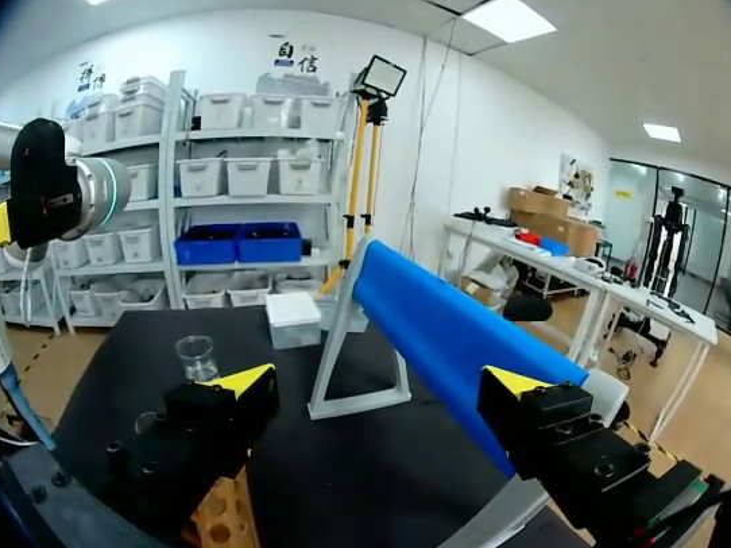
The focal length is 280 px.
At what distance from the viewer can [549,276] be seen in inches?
100.53

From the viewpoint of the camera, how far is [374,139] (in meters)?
1.87

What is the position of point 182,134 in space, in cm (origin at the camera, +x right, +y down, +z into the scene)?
(-113.0, -84.0, 132.1)

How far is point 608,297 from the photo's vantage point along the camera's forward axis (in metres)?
1.13

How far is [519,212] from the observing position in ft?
9.54

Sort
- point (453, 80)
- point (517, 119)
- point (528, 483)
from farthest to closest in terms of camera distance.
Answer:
1. point (517, 119)
2. point (453, 80)
3. point (528, 483)

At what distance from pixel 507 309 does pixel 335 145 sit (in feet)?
5.53

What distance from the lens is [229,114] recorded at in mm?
1391

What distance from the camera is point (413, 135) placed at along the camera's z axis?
2379 mm

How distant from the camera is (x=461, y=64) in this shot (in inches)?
89.09

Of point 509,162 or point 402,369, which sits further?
point 509,162

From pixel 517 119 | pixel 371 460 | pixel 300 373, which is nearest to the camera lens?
pixel 371 460

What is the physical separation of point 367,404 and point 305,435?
109mm

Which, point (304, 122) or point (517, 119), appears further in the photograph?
point (517, 119)

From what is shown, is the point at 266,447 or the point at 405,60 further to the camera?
the point at 405,60

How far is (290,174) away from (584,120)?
4.55 m

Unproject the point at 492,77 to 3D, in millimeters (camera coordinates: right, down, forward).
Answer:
(1408, -2223, 2413)

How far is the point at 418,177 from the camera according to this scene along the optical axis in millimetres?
2544

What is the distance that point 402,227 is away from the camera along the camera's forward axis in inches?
103.96

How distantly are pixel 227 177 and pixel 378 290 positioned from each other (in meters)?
1.73

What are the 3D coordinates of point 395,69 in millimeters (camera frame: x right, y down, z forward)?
(165, -1224, 1381)

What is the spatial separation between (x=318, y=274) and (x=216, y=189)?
115.9 cm

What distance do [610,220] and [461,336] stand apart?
6.01 meters
